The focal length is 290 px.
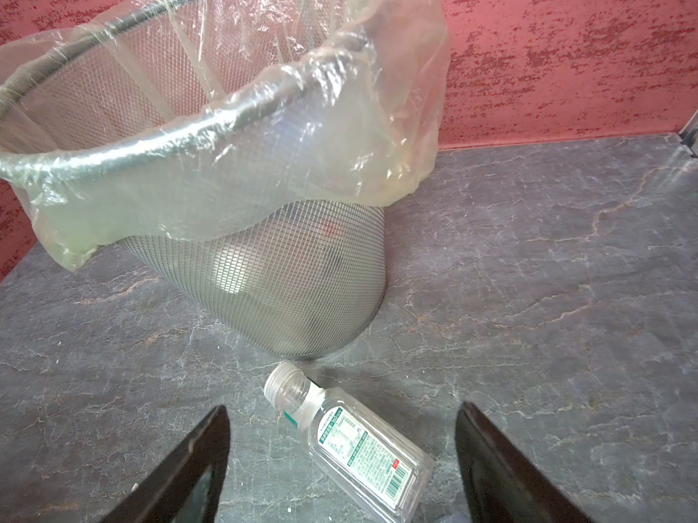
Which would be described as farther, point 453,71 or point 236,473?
point 453,71

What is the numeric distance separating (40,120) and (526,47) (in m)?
0.530

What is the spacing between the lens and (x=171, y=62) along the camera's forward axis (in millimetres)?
274

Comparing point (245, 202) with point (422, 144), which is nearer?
point (245, 202)

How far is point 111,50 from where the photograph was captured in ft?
0.794

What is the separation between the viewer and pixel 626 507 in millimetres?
239

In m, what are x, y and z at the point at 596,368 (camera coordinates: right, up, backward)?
(0.237, -0.096, -0.293)

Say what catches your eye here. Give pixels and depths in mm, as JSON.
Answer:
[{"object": "flat green-label bottle", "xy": [360, 452], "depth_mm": 235}]

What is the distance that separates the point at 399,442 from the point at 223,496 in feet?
0.607

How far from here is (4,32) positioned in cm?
47.6

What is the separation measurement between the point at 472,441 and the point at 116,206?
0.507 ft

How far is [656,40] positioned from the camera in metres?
0.380

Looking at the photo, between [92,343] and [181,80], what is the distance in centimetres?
36.5

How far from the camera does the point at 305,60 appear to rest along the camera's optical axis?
0.367 ft

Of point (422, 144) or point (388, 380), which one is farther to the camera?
point (388, 380)

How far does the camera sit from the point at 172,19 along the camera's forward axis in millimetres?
259

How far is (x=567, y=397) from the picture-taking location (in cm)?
28.4

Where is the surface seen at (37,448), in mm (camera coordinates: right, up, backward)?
(-369, -208, -339)
